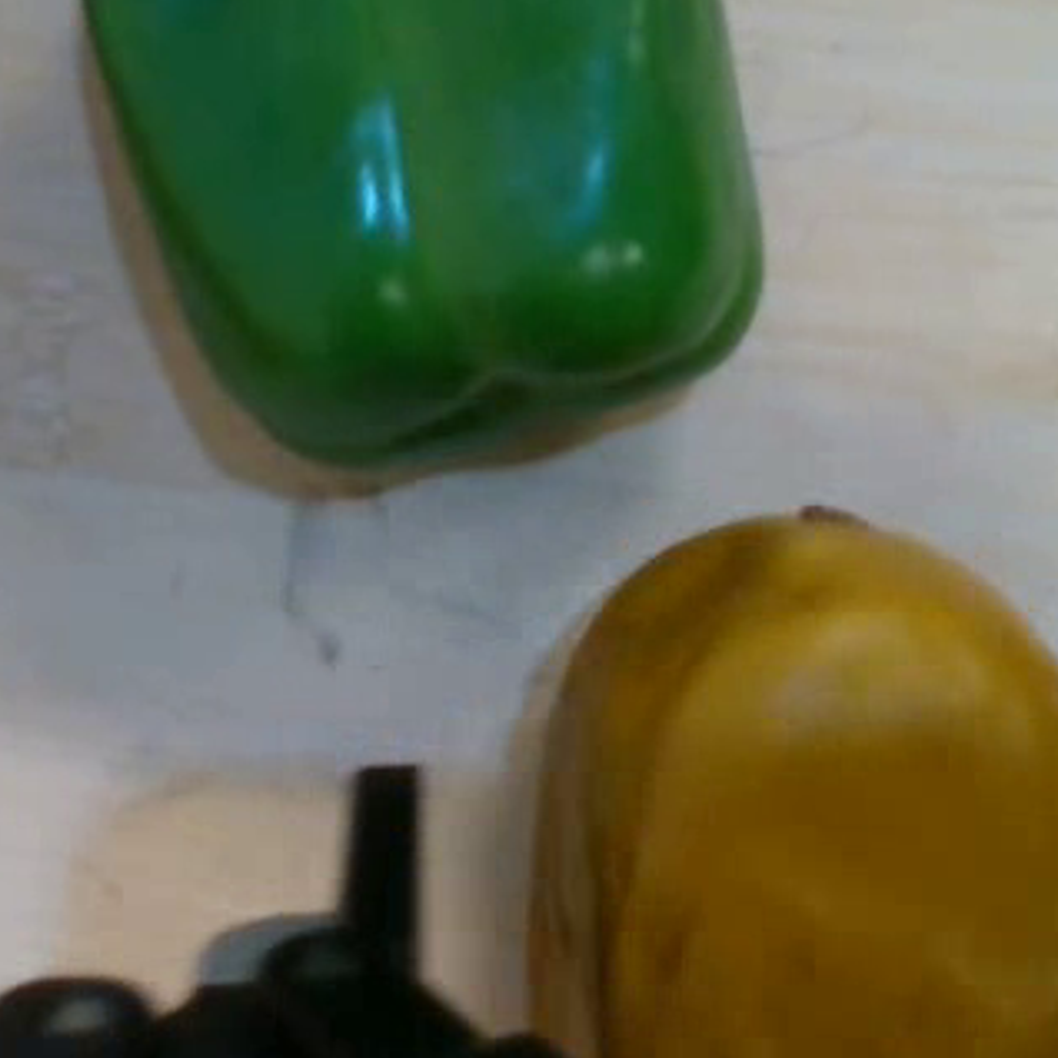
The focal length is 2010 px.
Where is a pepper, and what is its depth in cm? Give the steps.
Position in the image: (407, 58)
Edges: (110, 105), (724, 25)
Span in the image = sqrt((724 - 110)**2 + (105 - 25)**2) = 619 px
Real span ~ 5.5 cm
Depth = focal length * real span / span in the image = 2010 * 5.5 / 619 = 17.9 cm
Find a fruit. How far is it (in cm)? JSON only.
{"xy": [840, 856], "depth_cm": 16.5}
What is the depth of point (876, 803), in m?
0.17
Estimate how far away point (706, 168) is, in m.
0.18
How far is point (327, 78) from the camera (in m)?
0.17
